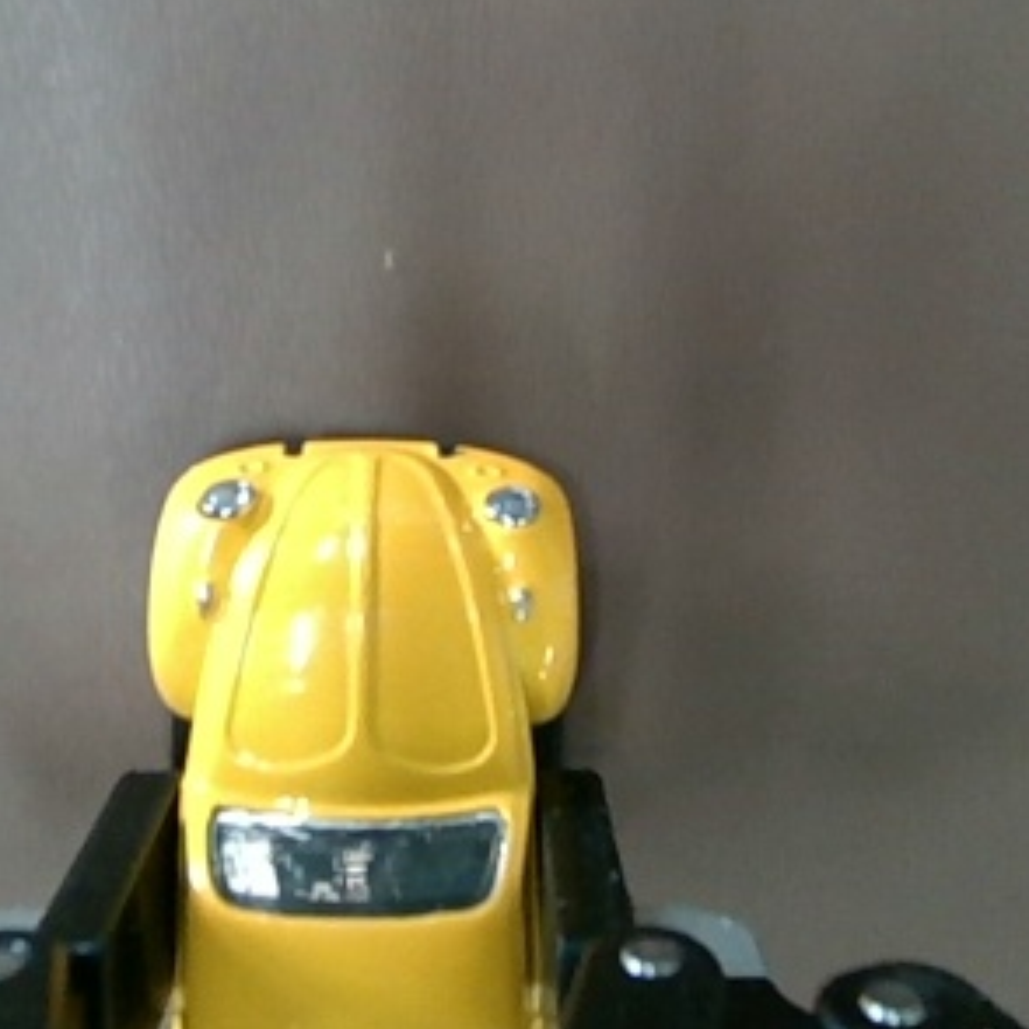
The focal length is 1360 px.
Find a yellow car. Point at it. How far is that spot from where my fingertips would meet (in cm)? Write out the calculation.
Where the fingertips would meet: pixel (356, 843), depth ≈ 16.4 cm
Yellow car: pixel (365, 596), depth ≈ 13.5 cm
Ahead = object depth − fingertip depth = 13.5 − 16.4 = -2.9 cm
Right of the fingertips ≈ 0.3 cm
Down from the fingertips ≈ -3.6 cm
Total distance = √(ahead² + right² + down²) = √((-2.9)² + 0.3² + (-3.6)²) = 4.6 cm
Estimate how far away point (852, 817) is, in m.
0.166
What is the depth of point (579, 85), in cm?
15.4
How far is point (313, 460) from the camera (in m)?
0.146
